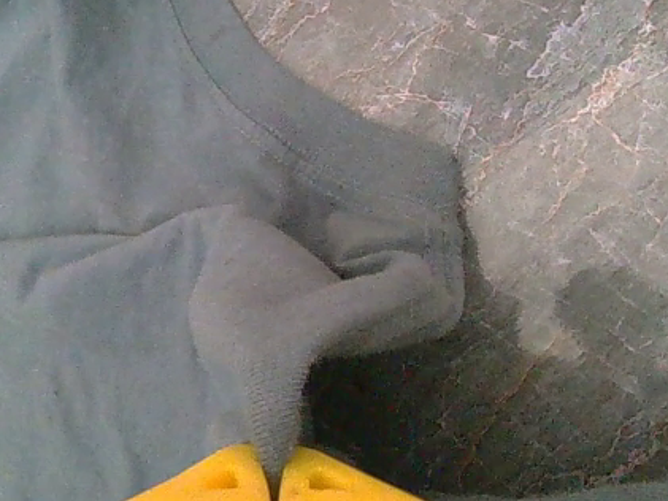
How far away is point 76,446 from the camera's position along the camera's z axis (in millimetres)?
273

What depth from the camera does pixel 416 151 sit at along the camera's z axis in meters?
0.224

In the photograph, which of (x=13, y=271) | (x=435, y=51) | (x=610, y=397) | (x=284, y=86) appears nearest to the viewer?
(x=610, y=397)

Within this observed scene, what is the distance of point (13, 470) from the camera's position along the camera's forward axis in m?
0.287

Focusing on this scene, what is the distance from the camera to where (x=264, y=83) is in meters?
0.252

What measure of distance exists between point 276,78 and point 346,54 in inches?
1.20

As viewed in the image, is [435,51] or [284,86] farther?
[284,86]

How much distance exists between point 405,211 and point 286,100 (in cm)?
6.8

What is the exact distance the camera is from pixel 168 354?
25.6 cm

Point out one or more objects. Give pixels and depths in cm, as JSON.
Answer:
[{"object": "shirt", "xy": [3, 270], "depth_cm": 28.8}]

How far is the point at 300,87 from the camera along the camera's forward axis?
24.5 centimetres

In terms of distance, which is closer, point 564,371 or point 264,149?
point 564,371

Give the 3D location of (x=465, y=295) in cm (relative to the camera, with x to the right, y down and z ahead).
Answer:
(4.4, 1.5, 21.4)

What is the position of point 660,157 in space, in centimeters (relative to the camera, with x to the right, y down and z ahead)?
(9.9, -2.8, 19.6)

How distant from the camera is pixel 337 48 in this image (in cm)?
24.1

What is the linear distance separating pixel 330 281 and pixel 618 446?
10.0 cm

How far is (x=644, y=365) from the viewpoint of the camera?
7.59 inches

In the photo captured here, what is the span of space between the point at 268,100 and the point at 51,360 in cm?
15.6
